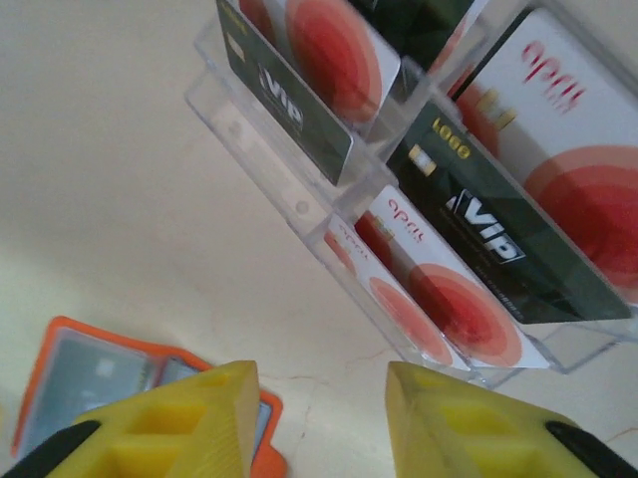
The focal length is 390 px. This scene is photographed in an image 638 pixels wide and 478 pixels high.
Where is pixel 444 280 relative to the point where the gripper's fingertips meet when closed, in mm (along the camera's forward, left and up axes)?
(60, -49, 17)

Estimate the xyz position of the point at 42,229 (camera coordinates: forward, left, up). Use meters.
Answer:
(0.262, 0.185, 0.006)

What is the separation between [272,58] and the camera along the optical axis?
0.151 meters

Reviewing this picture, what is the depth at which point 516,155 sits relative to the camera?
0.397 ft

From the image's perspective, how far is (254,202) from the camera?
229mm

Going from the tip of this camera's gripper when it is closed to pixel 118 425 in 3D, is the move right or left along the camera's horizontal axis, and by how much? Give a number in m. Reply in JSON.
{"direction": "left", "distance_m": 0.034}

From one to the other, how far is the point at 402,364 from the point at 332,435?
162 millimetres

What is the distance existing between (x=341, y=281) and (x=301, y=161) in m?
0.071

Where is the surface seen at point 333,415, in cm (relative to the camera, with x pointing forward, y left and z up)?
(22.3, -0.9, -10.1)

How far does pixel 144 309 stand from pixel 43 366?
62 millimetres

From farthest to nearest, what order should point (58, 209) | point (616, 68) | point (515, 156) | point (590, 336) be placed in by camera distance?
point (58, 209) > point (590, 336) > point (515, 156) > point (616, 68)

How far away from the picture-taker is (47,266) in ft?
0.859

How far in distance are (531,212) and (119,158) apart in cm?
23.5

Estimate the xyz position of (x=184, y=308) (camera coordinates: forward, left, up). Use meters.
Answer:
(0.241, 0.082, -0.043)

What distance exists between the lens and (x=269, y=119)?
225 mm

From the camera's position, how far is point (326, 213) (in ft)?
0.723

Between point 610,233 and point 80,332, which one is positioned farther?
point 80,332

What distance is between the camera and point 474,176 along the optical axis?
12.3cm

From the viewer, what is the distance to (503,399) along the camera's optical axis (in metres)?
0.071

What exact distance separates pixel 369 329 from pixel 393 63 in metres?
0.143

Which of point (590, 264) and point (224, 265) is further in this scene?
point (224, 265)

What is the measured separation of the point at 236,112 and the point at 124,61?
0.278ft

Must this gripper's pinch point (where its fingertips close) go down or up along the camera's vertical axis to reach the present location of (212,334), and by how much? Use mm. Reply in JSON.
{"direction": "down", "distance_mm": 24}

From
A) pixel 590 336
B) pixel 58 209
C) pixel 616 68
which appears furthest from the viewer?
pixel 58 209

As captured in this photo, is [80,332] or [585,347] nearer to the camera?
[585,347]

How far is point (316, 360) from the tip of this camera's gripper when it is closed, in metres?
0.136

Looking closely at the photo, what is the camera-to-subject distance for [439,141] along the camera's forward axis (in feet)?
0.413
